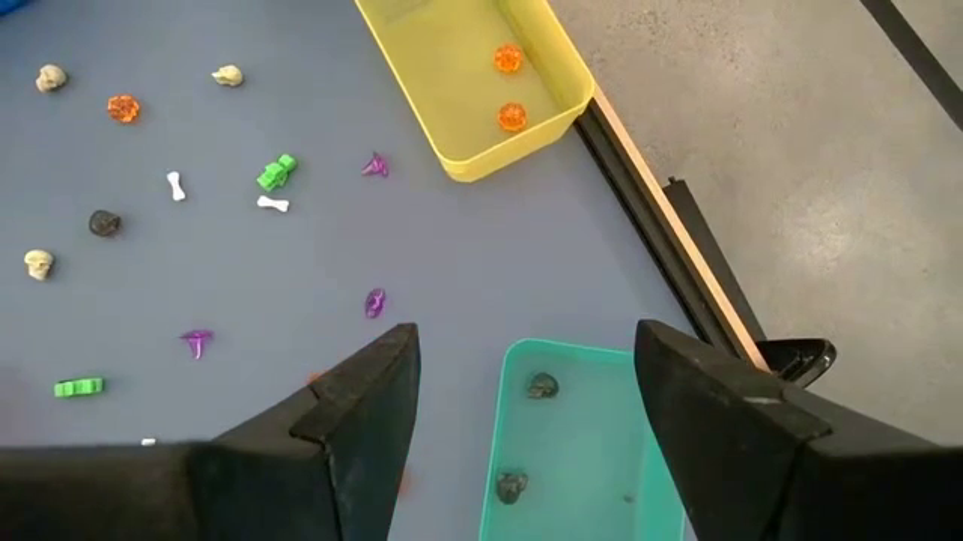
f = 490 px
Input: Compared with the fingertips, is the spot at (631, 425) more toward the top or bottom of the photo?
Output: bottom
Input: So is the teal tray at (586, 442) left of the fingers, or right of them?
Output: right
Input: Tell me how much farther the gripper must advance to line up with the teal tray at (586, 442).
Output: 0.208 m
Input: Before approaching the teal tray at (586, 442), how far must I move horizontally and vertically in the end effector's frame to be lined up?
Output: right 0.071 m, then down 0.199 m
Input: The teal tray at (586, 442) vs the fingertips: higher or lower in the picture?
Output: lower
